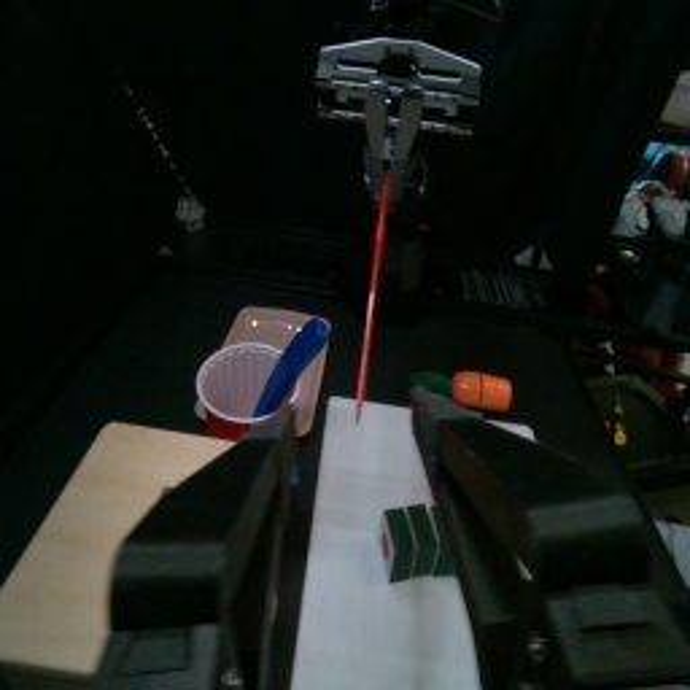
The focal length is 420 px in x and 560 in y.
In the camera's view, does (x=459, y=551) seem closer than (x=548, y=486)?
No

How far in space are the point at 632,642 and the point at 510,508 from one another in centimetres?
2.9

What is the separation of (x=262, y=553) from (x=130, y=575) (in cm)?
4.2

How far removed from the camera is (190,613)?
64mm

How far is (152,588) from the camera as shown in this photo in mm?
64

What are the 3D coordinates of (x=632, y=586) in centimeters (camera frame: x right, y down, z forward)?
(5.0, 3.2, 7.2)

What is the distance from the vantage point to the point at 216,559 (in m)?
0.065

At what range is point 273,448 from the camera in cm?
11.0

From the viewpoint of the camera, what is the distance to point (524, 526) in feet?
0.283

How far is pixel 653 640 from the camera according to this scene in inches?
2.56

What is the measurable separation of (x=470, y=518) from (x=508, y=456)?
2.7 cm

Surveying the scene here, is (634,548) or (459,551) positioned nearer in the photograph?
(634,548)

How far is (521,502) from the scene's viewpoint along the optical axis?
8.7 cm

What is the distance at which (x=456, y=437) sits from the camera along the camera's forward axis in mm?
117

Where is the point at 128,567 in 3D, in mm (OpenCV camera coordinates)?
(-34, 26, 64)

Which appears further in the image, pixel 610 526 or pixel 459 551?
pixel 459 551

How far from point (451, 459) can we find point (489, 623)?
3.3 cm

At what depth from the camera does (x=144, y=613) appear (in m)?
0.064

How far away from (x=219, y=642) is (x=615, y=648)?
0.204ft

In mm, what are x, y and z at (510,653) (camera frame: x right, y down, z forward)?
(39, 55, 98)

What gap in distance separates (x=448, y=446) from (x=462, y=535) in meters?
0.019
